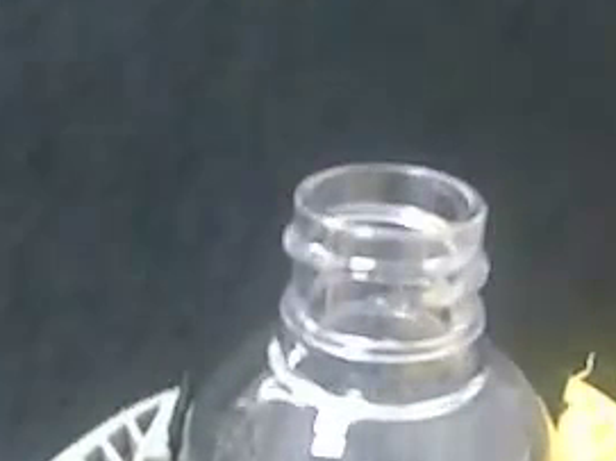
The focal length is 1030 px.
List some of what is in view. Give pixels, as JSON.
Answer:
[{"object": "clear bottle", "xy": [385, 246]}]

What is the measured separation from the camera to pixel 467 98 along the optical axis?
285mm

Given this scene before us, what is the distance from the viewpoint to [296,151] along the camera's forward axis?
0.282 m

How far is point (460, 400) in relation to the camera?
112 millimetres

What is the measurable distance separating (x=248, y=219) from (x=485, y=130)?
69mm

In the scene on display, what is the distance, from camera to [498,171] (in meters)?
0.277

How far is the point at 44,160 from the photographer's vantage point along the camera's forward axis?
28.4 cm

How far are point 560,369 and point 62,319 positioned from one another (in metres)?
0.128

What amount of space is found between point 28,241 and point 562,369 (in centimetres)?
14.3

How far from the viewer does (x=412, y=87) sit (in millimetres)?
287

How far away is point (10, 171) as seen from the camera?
0.928ft

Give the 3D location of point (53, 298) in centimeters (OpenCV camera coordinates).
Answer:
(-6.6, 1.8, 26.9)

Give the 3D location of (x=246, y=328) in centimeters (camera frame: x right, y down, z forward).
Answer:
(-1.6, 2.5, 26.4)

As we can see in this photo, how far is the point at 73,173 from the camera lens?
0.925 feet

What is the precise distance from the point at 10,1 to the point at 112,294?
0.096 metres
